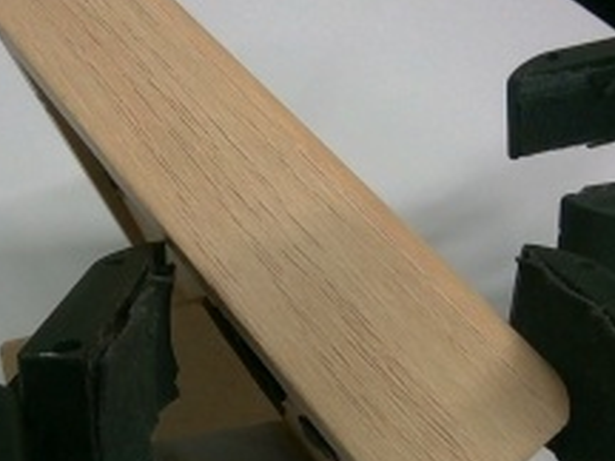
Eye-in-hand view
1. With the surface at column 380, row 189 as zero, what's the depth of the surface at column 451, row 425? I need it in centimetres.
-21.0 centimeters
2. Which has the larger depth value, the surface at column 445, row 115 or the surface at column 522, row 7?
The surface at column 522, row 7
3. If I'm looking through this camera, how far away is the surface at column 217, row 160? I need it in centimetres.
10.1 centimeters
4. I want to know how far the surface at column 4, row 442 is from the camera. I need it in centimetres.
5.9 centimeters
